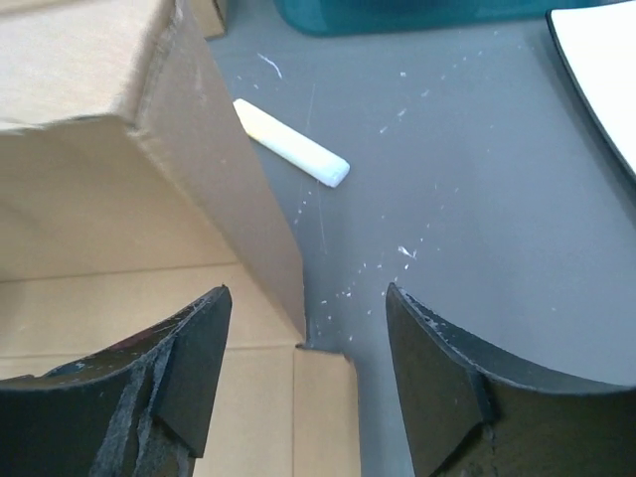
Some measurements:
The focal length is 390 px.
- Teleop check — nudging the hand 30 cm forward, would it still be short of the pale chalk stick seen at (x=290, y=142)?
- no
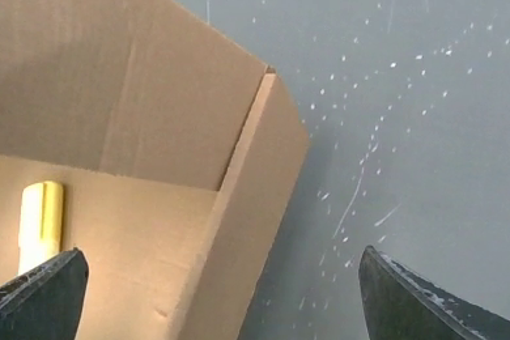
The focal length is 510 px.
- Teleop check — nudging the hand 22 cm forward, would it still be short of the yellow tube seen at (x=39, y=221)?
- no
